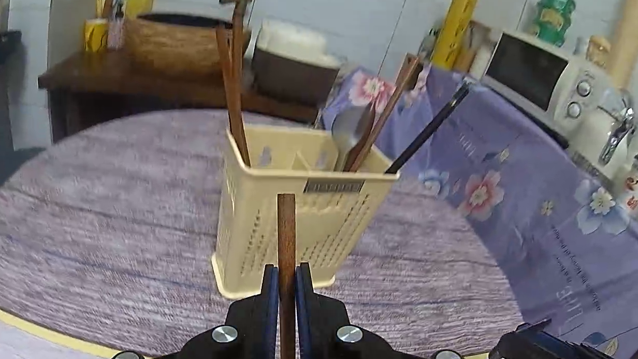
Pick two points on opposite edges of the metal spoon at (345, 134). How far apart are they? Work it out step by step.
Actual size ≈ 3.1 cm
Edge pixels: (331, 126), (358, 143)
Size in pixels = sqrt((358 - 331)^2 + (143 - 126)^2) = 32 px
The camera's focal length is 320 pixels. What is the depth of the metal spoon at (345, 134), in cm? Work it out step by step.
Distance from the camera = focal length * actual size / size in pixels = 320 * 3.1 / 32 = 31.0 cm
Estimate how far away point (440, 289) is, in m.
0.383
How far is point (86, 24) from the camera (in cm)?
80.7
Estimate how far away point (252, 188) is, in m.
0.223
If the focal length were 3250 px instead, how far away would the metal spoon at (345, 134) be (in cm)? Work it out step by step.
Distance from the camera = focal length * actual size / size in pixels = 3250 * 3.1 / 32 = 314.8 cm
